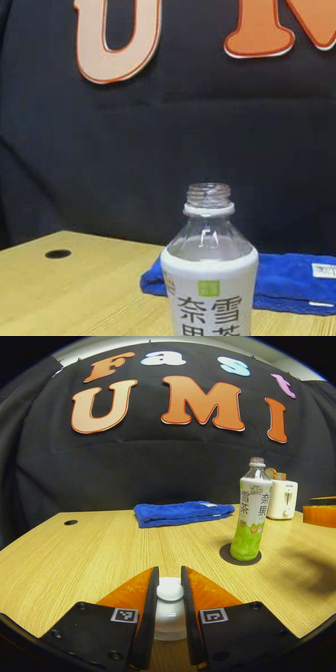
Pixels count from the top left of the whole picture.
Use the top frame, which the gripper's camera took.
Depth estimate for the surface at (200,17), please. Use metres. Roughly 0.542 metres
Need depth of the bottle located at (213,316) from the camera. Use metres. Roughly 0.174 metres
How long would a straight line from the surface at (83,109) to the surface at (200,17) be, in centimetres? Roughly 31.3 centimetres
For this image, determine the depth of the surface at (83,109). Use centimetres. Roughly 72.1 centimetres
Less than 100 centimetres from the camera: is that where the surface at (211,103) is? Yes
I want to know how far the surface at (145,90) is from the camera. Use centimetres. Roughly 62.4 centimetres
